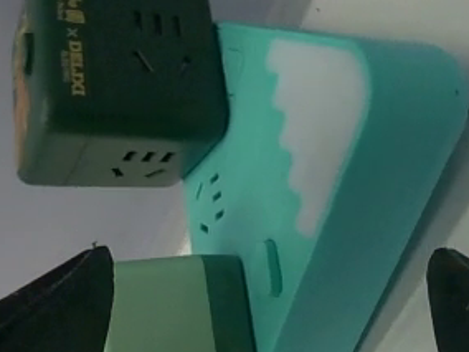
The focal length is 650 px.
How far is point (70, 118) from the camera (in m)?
0.190
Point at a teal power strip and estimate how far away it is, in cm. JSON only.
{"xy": [319, 179], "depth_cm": 16.4}
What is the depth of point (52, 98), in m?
0.188
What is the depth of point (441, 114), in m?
0.158
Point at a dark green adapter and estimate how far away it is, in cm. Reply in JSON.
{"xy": [121, 104], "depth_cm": 19.4}
